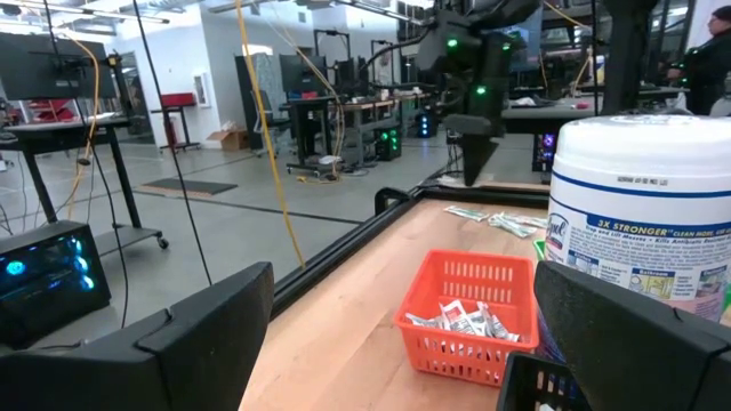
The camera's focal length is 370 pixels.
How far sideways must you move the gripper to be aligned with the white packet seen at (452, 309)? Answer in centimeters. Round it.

right 7 cm

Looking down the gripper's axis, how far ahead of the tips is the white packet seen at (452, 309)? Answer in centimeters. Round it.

22 cm

